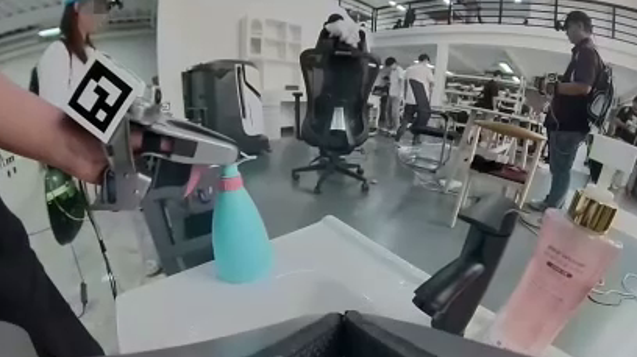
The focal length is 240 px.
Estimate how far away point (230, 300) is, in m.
0.303
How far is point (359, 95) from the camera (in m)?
1.579
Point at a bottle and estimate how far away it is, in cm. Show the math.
Position in the image: (241, 247)
Opposite edges: (212, 228), (260, 219)
Size in the image = √((260 − 212)² + (228 − 219)²) = 49 px
Real size ≈ 6.9 cm
Distance from the camera = focal length × real size ÷ size in the image = 240 × 6.9 ÷ 49 = 33.8 cm
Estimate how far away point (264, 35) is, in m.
3.176
